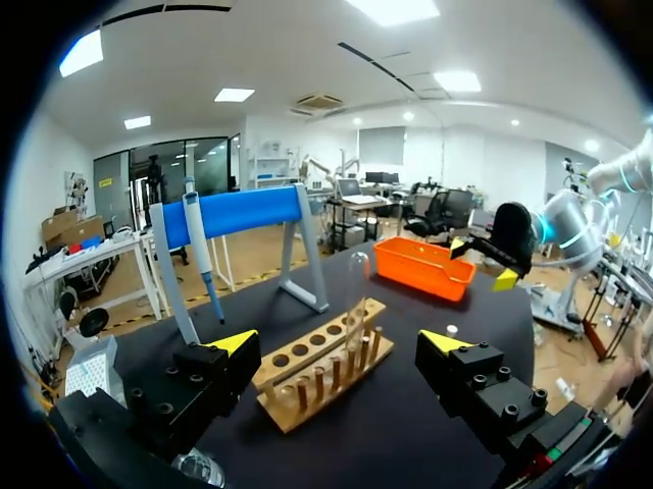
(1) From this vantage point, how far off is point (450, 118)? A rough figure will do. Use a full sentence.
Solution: From the viewpoint of this photo, point (450, 118) is 350 cm away.
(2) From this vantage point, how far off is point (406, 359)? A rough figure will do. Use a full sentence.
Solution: From the viewpoint of this photo, point (406, 359) is 34 cm away.
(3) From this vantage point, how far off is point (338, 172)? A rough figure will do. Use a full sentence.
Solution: From the viewpoint of this photo, point (338, 172) is 338 cm away.
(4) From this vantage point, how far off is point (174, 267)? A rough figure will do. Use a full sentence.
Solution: From the viewpoint of this photo, point (174, 267) is 236 cm away.
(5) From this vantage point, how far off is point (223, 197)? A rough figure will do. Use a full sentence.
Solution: From the viewpoint of this photo, point (223, 197) is 31 cm away.
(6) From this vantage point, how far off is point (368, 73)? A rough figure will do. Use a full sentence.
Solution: From the viewpoint of this photo, point (368, 73) is 225 cm away.
